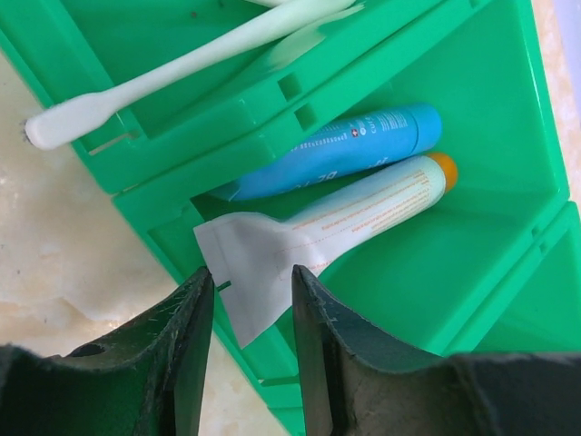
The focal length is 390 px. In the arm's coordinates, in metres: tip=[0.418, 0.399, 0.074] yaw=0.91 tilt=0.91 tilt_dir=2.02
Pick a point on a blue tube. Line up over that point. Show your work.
Blue tube: pixel (360, 143)
Spot straight below the gripper: (253, 274)
Gap right in the picture ~ 0.064 m
Gap up in the picture ~ 0.055 m
Picture right, in the arm's axes = (cos(yaw), sin(yaw)) = (cos(0.91), sin(0.91)) = (0.614, 0.790)
Picture up, in the arm's axes = (-sin(yaw), cos(yaw)) = (-0.790, 0.614)
Move = gap right * picture right + gap up * picture up = 0.064 * (0.614, 0.790) + 0.055 * (-0.790, 0.614) = (-0.004, 0.084) m
New position = tip + move = (0.418, 0.399) + (-0.004, 0.084) = (0.414, 0.483) m
Length of the move = sqrt((-0.004)**2 + 0.084**2) = 0.084 m
Lined up already (within 0.02 m)? 0.084 >= 0.02, so no
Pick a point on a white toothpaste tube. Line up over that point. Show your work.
White toothpaste tube: pixel (253, 245)
Spot straight below the gripper: (253, 274)
Gap right in the picture ~ -0.002 m
Gap up in the picture ~ 0.012 m
Picture right, in the arm's axes = (cos(yaw), sin(yaw)) = (cos(0.91), sin(0.91)) = (0.614, 0.790)
Picture up, in the arm's axes = (-sin(yaw), cos(yaw)) = (-0.790, 0.614)
Move = gap right * picture right + gap up * picture up = -0.002 * (0.614, 0.790) + 0.012 * (-0.790, 0.614) = (-0.011, 0.006) m
New position = tip + move = (0.418, 0.399) + (-0.011, 0.006) = (0.407, 0.405) m
Length of the move = sqrt((-0.011)**2 + 0.006**2) = 0.013 m
Lined up already (within 0.02 m)? 0.013 < 0.02, so yes
